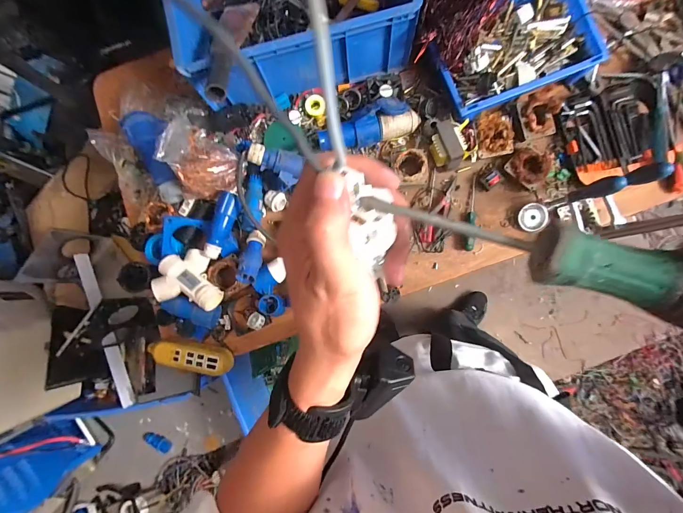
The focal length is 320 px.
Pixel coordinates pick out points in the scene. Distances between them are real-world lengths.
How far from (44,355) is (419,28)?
134.6 centimetres

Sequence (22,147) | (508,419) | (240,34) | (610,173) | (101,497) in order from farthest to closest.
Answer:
(101,497) → (22,147) → (610,173) → (240,34) → (508,419)

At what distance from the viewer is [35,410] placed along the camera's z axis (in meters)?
0.95

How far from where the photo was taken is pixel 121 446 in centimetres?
142.7

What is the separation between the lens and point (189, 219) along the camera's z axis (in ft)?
2.40

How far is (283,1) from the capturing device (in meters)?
0.70

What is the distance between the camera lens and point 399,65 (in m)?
0.75

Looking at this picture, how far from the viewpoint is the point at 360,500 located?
0.25m

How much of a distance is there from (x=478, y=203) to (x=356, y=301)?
66.4cm

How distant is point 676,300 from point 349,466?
0.28 m

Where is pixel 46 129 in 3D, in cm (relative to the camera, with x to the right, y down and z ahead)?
(-113.0, -48.6, 121.3)

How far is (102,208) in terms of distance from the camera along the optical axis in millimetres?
1110

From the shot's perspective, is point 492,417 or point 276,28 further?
point 276,28

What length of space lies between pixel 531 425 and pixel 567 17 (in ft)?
2.62

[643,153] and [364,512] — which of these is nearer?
[364,512]

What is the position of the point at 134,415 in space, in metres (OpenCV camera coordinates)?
(-0.934, 0.719, 1.431)

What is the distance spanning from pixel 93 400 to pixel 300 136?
1273mm

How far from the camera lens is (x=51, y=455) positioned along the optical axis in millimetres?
1192

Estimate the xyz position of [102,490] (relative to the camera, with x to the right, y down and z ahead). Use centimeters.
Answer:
(-106.6, 104.3, 141.4)

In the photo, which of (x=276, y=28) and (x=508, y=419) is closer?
(x=508, y=419)

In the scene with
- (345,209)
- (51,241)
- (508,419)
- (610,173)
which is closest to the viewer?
(345,209)

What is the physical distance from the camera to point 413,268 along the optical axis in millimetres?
732

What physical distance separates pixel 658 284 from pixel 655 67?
923 mm
